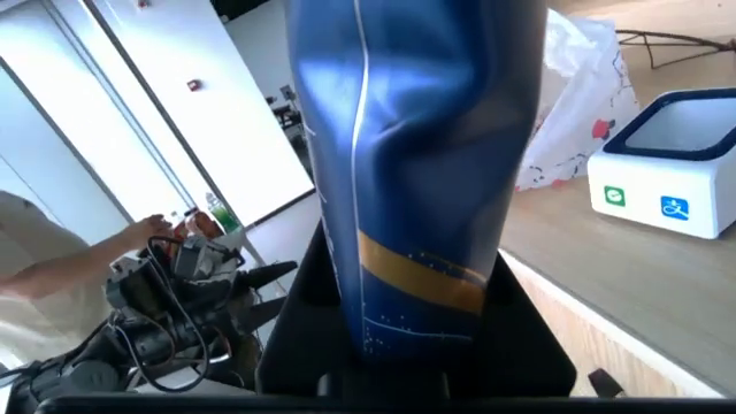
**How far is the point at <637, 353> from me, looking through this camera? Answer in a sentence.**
Judging by eye, the point at <637, 353> is 23.4 cm from the camera.

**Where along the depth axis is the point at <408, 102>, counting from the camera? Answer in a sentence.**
The point at <408, 102> sits 4.5 cm from the camera.

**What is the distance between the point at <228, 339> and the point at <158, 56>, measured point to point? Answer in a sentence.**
As the crow flies, the point at <228, 339> to the point at <158, 56> is 328.0 cm.

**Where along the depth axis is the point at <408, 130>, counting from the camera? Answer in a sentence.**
Looking through the camera, the point at <408, 130> is about 4.6 cm away.

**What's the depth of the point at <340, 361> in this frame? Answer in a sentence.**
The range from the camera to the point at <340, 361> is 6.8 cm.

